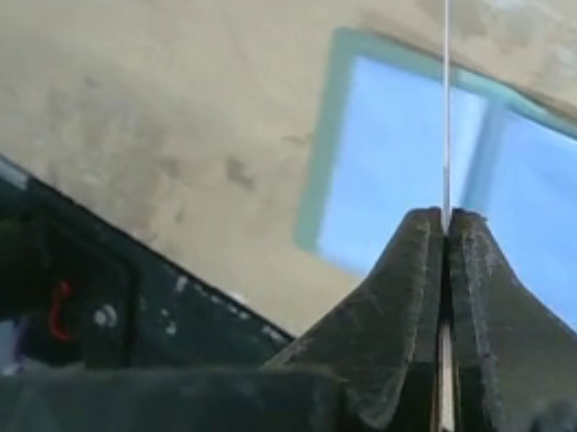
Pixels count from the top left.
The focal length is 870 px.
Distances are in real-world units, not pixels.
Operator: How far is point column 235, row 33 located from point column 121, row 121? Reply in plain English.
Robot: In the real scene, point column 235, row 33 and point column 121, row 121 are separated by 120 millimetres, point to point.
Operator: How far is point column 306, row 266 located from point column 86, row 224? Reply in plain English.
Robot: In the real scene, point column 306, row 266 and point column 86, row 224 are separated by 190 millimetres, point to point.
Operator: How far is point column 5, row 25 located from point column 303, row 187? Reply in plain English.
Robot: In the real scene, point column 5, row 25 and point column 303, row 187 are separated by 307 millimetres, point to point.
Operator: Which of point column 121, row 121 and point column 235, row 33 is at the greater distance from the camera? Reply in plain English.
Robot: Of the two, point column 121, row 121 and point column 235, row 33, the farther is point column 121, row 121.
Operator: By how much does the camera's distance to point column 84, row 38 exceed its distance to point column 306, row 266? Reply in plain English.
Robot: Relative to point column 306, row 266, point column 84, row 38 is further back by 102 millimetres.
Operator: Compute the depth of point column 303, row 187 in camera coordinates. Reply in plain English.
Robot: Point column 303, row 187 has a depth from the camera of 383 millimetres.
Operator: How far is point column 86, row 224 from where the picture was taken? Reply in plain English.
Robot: Along the camera's viewing axis, point column 86, row 224 is 565 millimetres out.
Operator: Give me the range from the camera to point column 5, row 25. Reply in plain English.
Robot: In this image, the depth of point column 5, row 25 is roughly 597 millimetres.
